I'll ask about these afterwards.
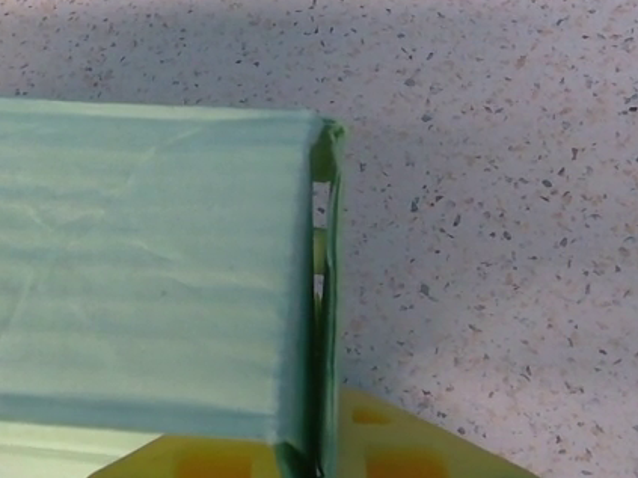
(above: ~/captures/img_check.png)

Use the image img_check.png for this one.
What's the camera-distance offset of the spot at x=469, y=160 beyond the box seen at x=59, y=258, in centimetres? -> 15.2 centimetres
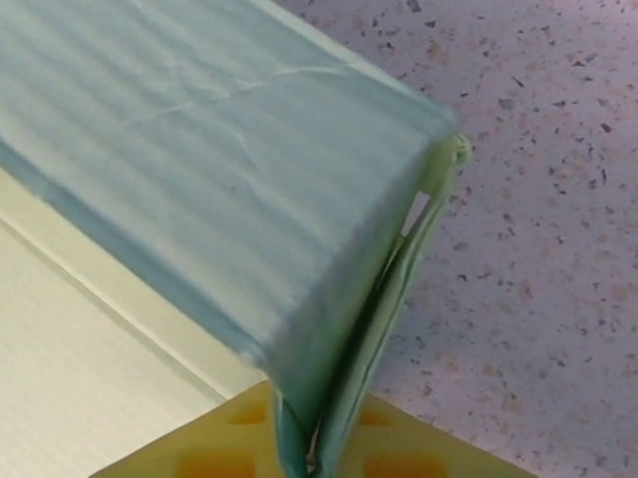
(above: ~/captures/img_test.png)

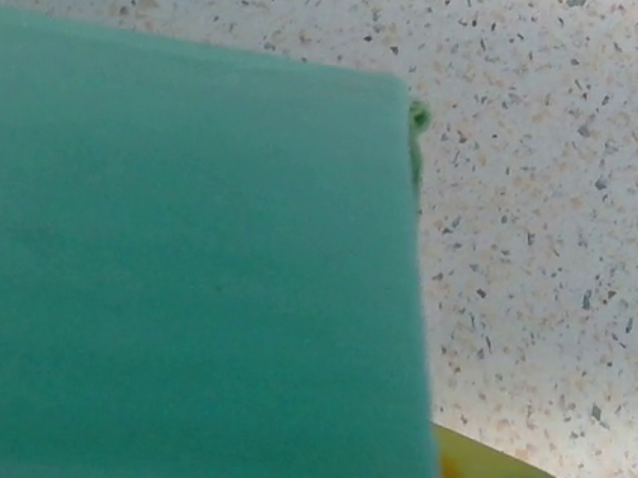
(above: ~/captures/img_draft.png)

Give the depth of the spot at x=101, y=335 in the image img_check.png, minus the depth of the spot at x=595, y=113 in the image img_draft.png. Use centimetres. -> -12.0 centimetres
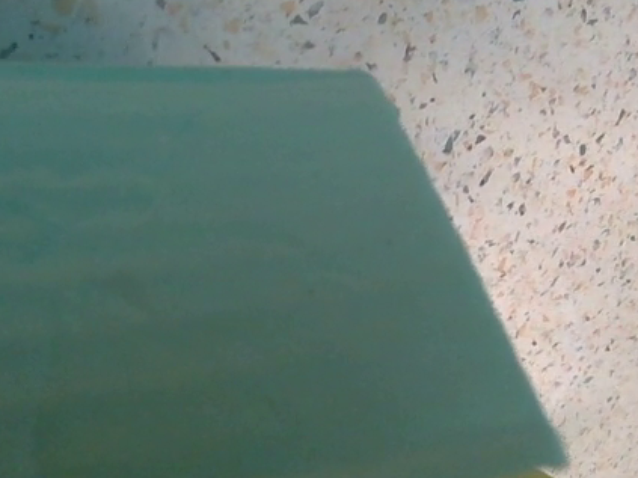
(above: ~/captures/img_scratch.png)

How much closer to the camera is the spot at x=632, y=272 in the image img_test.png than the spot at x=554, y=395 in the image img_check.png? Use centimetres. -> 3.6 centimetres
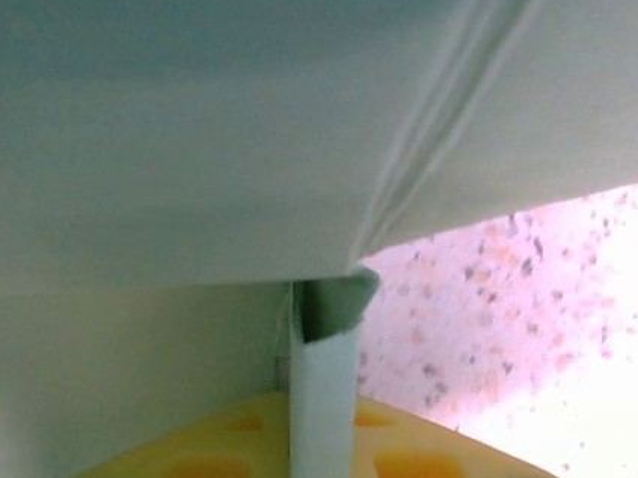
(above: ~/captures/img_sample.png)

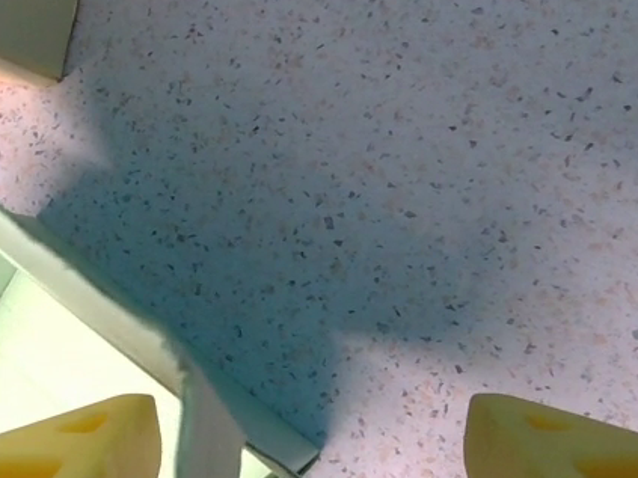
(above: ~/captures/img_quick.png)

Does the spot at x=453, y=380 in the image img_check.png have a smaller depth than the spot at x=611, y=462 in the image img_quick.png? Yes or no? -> No
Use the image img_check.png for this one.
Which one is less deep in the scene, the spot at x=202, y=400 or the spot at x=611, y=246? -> The spot at x=202, y=400
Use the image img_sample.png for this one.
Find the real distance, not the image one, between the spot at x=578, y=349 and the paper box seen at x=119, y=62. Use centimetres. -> 9.1 centimetres
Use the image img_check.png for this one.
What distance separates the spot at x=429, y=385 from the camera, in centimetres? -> 20.1 centimetres
